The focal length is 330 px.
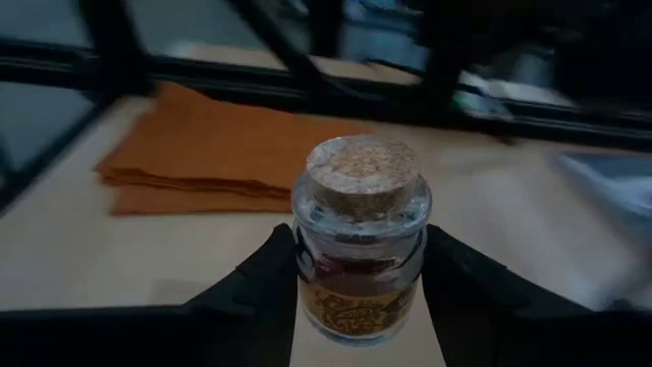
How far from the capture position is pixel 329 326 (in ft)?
0.313

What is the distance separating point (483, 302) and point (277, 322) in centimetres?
4.3

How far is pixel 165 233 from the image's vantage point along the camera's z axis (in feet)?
0.760

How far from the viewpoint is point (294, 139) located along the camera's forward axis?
31.8 cm

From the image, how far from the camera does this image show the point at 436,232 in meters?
0.100

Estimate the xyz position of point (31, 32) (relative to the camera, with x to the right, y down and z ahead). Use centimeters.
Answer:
(-36.4, -18.7, 39.9)

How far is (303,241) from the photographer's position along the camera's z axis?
0.282 ft

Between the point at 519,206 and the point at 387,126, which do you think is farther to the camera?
the point at 387,126

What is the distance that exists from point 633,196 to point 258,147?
370 mm

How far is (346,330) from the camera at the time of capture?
0.094 m

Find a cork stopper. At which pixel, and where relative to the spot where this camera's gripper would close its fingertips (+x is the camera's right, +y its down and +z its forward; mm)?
[363, 175], offset (-2, -21, -28)

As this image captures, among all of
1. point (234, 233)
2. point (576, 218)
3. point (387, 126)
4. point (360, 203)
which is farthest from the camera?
point (387, 126)

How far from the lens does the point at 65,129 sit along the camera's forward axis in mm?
307

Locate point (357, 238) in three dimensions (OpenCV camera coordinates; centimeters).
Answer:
(0.6, 1.2, 7.6)

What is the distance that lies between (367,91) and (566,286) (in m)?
0.284

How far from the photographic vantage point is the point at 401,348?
0.627 ft

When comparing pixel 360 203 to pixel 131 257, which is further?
pixel 131 257

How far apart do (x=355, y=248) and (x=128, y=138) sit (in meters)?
0.283
